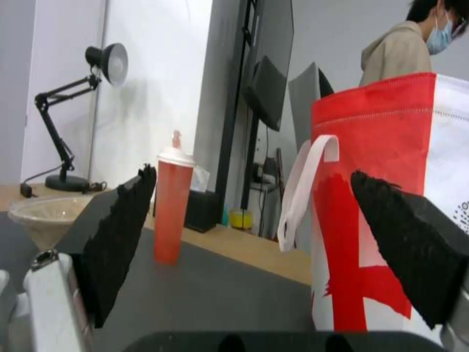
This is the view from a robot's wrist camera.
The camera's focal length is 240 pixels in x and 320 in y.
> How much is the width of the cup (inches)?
2.6 in
